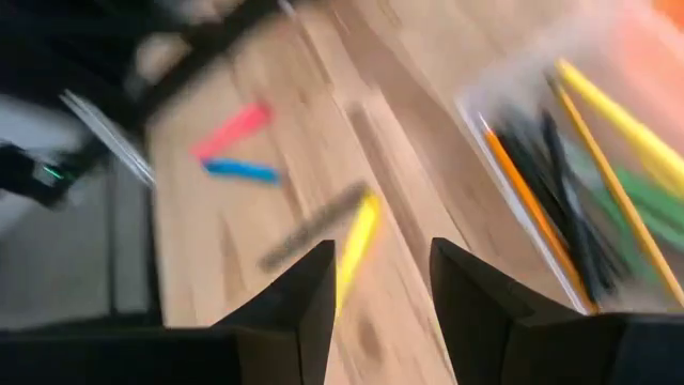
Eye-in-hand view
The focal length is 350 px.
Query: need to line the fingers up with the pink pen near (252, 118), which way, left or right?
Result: left
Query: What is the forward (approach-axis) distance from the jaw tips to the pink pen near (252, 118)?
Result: 355 millimeters
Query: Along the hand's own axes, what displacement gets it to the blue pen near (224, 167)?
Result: left 166 millimeters, down 67 millimeters and forward 321 millimeters
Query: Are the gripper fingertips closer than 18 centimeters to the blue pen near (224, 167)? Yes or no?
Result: no
